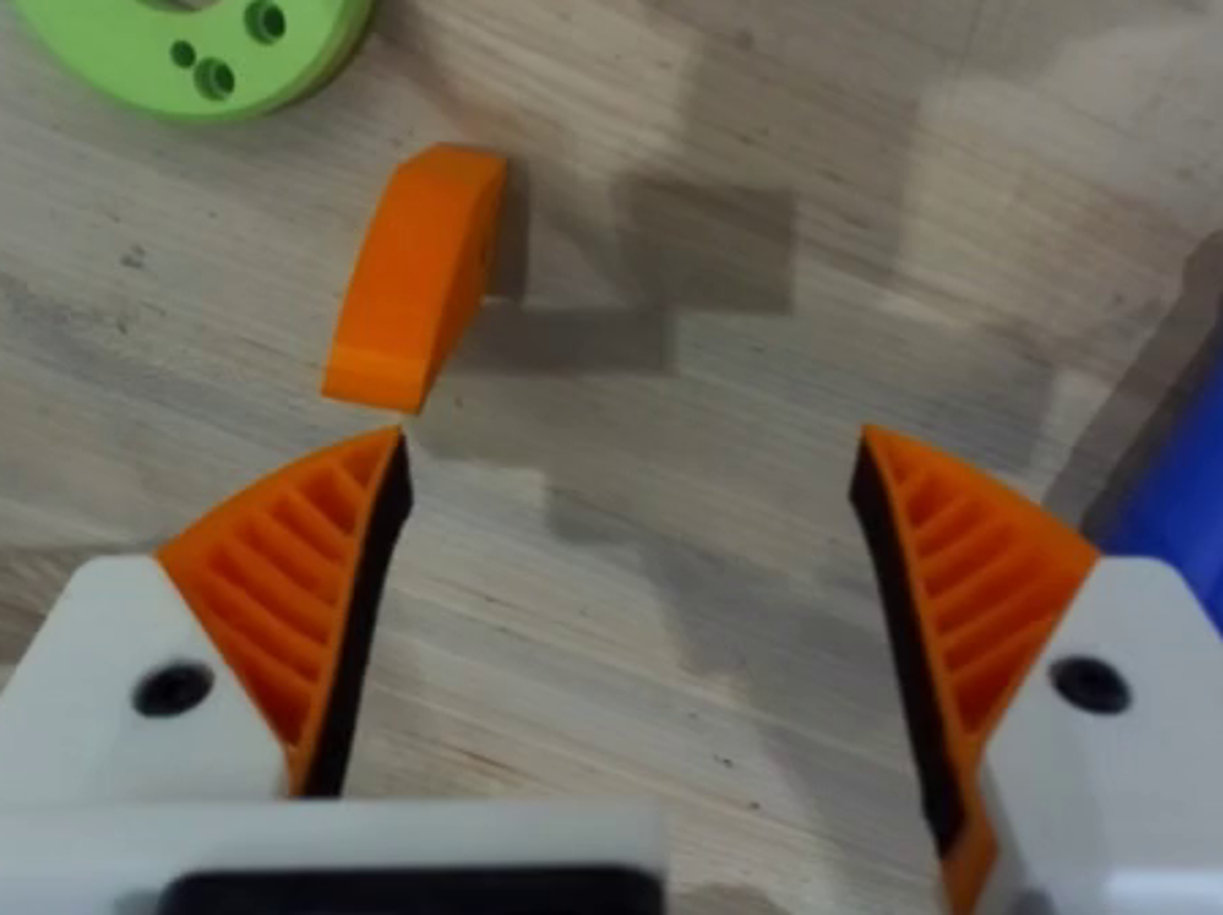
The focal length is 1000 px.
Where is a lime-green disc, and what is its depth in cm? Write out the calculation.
Location: (208, 66)
Opposite edges: (39, 34), (360, 34)
Size in the image = 360 - 39 = 321 px
Actual size ≈ 7.7 cm
Depth = focal length × actual size / size in the image = 1000 × 7.7 / 321 = 24.0 cm
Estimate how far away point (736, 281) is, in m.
0.276
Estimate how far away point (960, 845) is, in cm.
11.3
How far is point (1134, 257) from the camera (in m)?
0.269
